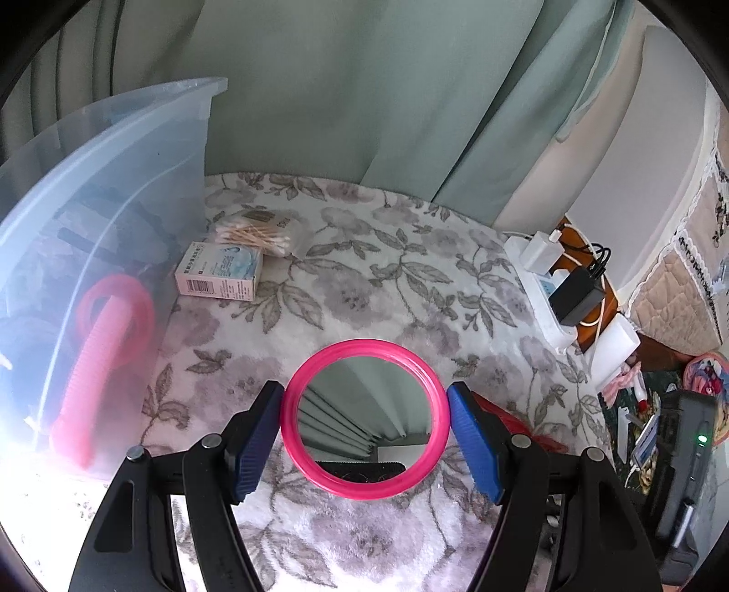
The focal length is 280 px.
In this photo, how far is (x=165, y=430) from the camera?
142 millimetres

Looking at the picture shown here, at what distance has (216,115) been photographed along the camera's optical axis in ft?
0.767

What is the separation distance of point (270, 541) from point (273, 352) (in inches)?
5.40

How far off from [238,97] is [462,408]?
0.349m

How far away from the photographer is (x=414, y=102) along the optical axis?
0.245 metres

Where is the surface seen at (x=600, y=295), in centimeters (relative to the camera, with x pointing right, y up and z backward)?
(27.4, 1.7, -23.5)

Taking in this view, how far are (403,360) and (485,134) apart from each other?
1.037 feet

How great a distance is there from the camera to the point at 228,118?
0.788 feet

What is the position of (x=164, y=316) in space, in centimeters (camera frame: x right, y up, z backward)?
(-15.3, -0.5, -17.7)

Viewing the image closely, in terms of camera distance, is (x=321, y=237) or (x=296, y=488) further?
(x=321, y=237)

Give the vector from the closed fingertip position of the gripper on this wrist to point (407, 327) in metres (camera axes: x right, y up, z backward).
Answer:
(0.041, 0.019, -0.120)

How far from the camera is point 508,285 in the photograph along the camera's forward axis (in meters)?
0.336

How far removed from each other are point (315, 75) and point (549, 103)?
0.281 metres

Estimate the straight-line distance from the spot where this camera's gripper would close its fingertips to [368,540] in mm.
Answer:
114

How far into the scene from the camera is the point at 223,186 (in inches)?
12.06

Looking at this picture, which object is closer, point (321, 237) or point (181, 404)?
point (181, 404)

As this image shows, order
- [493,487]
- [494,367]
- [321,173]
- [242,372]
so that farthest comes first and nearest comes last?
[321,173]
[494,367]
[242,372]
[493,487]

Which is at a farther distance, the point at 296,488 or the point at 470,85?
the point at 470,85

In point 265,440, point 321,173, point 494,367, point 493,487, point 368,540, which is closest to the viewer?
point 493,487

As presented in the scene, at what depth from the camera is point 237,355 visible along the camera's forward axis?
192 millimetres

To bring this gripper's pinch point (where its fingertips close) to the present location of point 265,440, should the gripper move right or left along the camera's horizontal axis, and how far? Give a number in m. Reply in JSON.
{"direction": "left", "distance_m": 0.035}

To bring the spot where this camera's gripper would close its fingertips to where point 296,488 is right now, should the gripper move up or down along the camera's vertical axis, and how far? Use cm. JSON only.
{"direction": "down", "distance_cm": 7.8}

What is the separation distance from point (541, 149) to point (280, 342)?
0.410 metres

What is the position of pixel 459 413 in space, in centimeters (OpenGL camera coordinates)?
(3.8, -4.1, -10.0)

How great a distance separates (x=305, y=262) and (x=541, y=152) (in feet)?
1.190

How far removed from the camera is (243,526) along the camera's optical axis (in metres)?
0.122

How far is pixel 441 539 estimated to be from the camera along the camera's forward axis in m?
0.141
